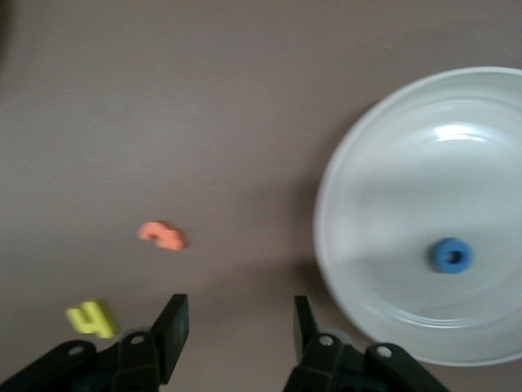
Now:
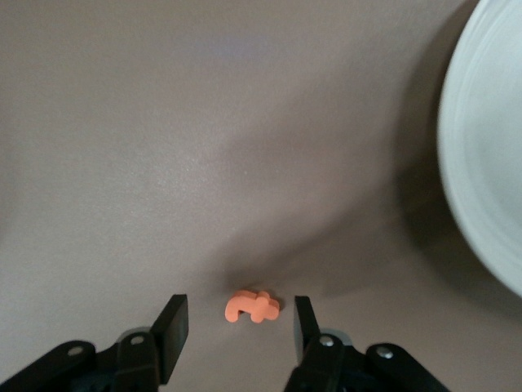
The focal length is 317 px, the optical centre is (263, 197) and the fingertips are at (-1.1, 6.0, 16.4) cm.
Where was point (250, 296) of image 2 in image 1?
[162, 226]
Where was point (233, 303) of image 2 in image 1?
[148, 225]
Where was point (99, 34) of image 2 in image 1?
out of view
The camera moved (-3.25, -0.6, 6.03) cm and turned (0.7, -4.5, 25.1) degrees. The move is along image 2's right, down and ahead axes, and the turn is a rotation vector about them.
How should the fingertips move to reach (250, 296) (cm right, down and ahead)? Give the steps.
Same point in image 1: (162, 226)
Lens distortion: small
Without the rotation = (162, 226) rotated by (-0.7, 4.5, -25.1) degrees = (210, 263)
Disparity in x = 210 − 250 = -40 px
Pixels from centre = 210 − 263 = -53 px
Depth = (focal length × move right − pixels from centre × move ahead) / disparity = (317 × (-3.25) − (-53) × 6.03) / (-40) = (-1030.25 − (-319.59)) / (-40) = -710.66 / (-40) = 17.8 cm
Right of the camera = (x − centre x) × depth / focal length = (250 − 263) × 17.8 / 317 = -0.7 cm
Down from the camera = (y − centre y) × depth / focal length = (296 − 197) × 17.8 / 317 = 5.6 cm
From the fingertips = (right, down, depth) − fingertips = (-0.7, 5.6, 17.8) − (-1.1, 6.0, 16.4) = (0.4, -0.4, 1.4) cm
Would closing now pinch that exact spot? maybe
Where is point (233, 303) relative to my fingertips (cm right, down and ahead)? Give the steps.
Same point in image 1: (148, 225)
Lens distortion: small
Without the rotation = (148, 225) rotated by (-0.7, 4.5, -25.1) degrees = (197, 268)
Disparity in x = 197 − 233 = -36 px
Pixels from centre = 197 − 263 = -66 px
Depth = (focal length × move right − pixels from centre × move ahead) / disparity = (317 × (-3.25) − (-66) × 6.03) / (-36) = (-1030.25 − (-397.98)) / (-36) = -632.27 / (-36) = 17.6 cm
Right of the camera = (x − centre x) × depth / focal length = (233 − 263) × 17.6 / 317 = -1.7 cm
Down from the camera = (y − centre y) × depth / focal length = (303 − 197) × 17.6 / 317 = 5.9 cm
From the fingertips = (right, down, depth) − fingertips = (-1.7, 5.9, 17.6) − (-1.1, 6.0, 16.4) = (-0.6, -0.1, 1.2) cm
Would closing now pinch that exact spot? maybe
